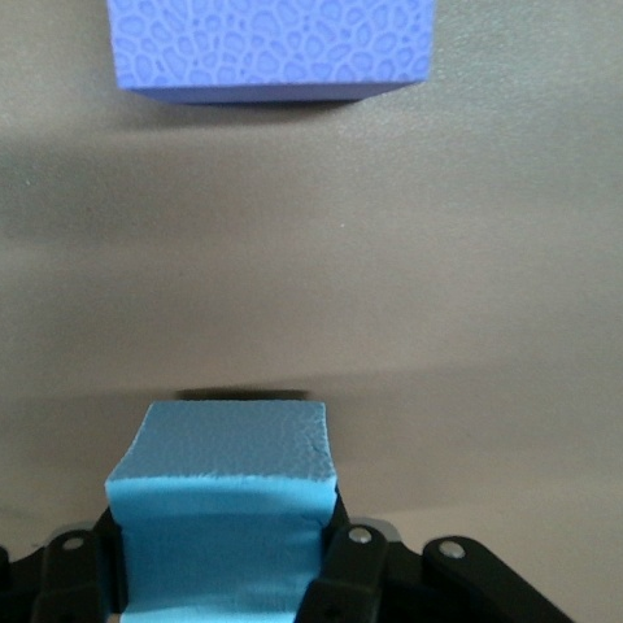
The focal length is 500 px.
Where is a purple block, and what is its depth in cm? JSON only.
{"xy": [273, 47], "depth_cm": 8.5}
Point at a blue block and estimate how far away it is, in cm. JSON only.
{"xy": [223, 500], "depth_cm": 12.6}
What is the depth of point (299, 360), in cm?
17.1
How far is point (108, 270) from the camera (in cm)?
15.9
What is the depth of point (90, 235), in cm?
15.5
